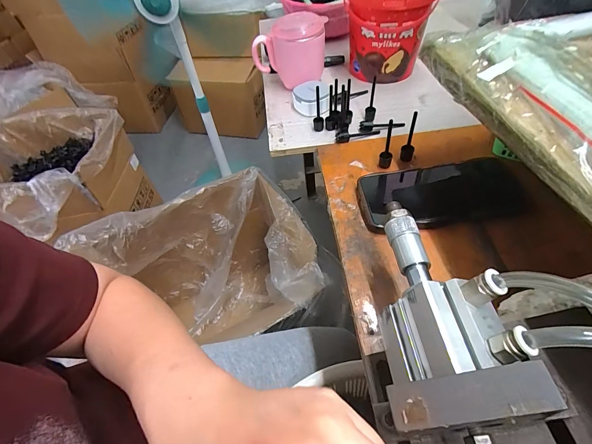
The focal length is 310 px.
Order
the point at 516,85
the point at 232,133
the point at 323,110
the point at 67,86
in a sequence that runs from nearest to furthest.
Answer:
1. the point at 516,85
2. the point at 323,110
3. the point at 67,86
4. the point at 232,133

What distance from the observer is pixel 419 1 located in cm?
42.0

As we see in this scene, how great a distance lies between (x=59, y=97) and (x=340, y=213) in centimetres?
148.8

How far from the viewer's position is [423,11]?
0.433 m

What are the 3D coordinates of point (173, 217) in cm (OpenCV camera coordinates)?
(-30.0, -1.0, 77.3)

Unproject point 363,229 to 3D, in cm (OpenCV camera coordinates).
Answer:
(7.0, 0.8, 32.8)

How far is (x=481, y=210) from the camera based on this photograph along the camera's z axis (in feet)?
1.034

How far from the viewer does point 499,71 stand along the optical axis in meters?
0.237

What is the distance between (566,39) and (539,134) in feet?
0.412

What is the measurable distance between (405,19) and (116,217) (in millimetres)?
691

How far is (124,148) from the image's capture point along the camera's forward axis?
3.755ft

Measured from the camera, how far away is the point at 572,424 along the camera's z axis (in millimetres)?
173

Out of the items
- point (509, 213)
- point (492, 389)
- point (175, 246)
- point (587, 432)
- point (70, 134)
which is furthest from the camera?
point (70, 134)

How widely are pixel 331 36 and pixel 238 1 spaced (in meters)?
1.068

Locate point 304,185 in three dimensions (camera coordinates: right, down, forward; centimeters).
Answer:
(3.5, -15.7, 136.8)

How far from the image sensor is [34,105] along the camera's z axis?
125.8 cm

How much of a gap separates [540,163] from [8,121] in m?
1.502

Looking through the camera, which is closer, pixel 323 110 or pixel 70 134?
pixel 323 110

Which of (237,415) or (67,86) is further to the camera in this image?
(67,86)

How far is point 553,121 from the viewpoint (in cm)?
19.6

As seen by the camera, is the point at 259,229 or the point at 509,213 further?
the point at 259,229

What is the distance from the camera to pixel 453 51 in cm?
27.4

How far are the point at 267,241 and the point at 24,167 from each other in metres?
0.992
